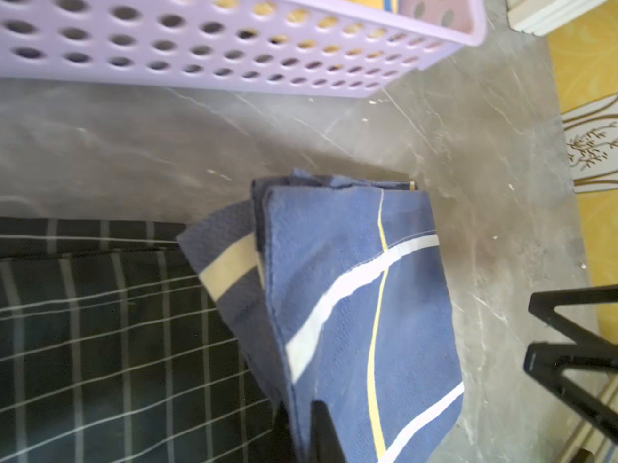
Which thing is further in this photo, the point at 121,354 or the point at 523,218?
the point at 523,218

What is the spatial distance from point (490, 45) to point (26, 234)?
44.0 cm

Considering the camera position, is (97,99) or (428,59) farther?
(428,59)

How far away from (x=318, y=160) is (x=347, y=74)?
0.166 feet

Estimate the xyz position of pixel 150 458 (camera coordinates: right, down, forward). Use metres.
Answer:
(-0.069, 0.093, 0.132)

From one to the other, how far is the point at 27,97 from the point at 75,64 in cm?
2.6

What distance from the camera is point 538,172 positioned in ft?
1.306

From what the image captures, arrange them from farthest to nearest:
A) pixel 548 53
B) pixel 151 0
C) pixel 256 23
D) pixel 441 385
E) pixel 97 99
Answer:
pixel 548 53 → pixel 441 385 → pixel 97 99 → pixel 256 23 → pixel 151 0

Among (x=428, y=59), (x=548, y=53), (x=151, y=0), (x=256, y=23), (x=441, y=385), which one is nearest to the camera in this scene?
(x=151, y=0)

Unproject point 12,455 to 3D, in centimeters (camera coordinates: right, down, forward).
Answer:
(-10.6, 7.5, 10.7)

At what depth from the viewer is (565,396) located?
15.3 centimetres

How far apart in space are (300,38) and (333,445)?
5.59 inches

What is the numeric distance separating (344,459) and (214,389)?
101mm

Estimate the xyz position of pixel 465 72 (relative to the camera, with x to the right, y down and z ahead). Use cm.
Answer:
(15.7, -15.0, 32.9)

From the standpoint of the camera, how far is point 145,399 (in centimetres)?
13.4

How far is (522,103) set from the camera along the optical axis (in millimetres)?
393

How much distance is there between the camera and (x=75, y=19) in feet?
0.330

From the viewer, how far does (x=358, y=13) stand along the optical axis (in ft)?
0.428

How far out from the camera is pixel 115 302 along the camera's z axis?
12.8cm

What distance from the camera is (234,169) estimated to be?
0.578 feet

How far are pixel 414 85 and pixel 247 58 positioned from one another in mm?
183

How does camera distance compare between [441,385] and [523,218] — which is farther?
[523,218]

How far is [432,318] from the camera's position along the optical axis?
23.2 centimetres
